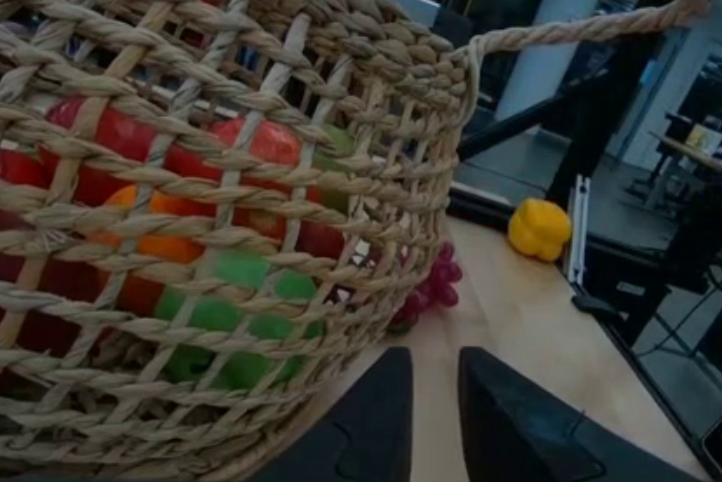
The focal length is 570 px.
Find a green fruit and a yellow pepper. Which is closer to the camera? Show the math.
Green fruit: at (240, 267), depth ≈ 21.2 cm
Yellow pepper: at (538, 221), depth ≈ 71.6 cm
Comparison: 21.2 < 71.6
Answer: green fruit
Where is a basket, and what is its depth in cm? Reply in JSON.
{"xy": [272, 105], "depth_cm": 19.7}
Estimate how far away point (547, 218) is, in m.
0.716
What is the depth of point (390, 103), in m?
0.256
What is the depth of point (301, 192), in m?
0.213
